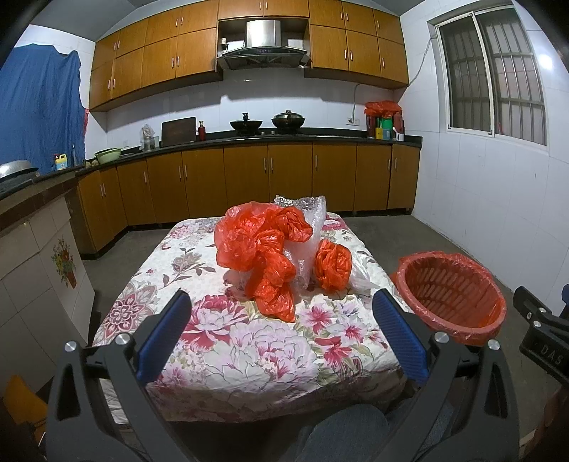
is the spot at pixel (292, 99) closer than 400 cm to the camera yes
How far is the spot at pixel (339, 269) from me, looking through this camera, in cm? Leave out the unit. 36
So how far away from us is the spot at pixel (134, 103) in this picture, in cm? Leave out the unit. 182
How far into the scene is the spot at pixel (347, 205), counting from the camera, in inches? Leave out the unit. 79
